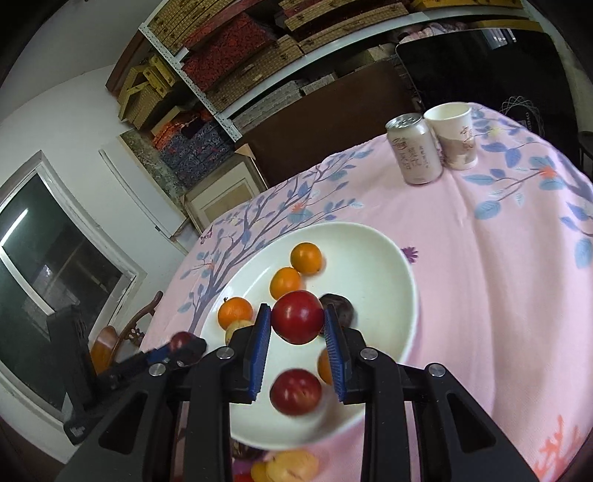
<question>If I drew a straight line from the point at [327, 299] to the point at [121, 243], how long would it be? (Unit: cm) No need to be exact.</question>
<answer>139 centimeters</answer>
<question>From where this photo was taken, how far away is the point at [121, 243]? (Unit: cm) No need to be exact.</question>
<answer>107 centimeters</answer>
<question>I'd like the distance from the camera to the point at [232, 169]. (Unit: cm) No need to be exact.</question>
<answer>116 centimeters</answer>
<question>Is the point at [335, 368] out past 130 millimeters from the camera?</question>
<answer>No</answer>
